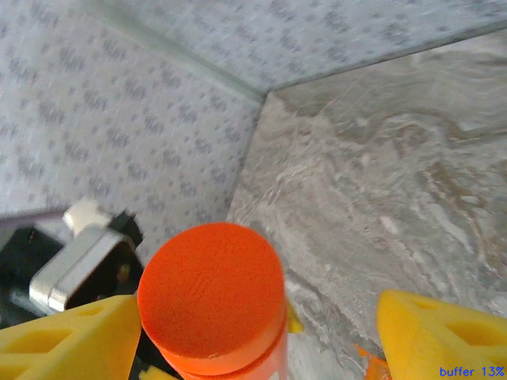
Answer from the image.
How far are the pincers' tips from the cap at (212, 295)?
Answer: 0.6 inches
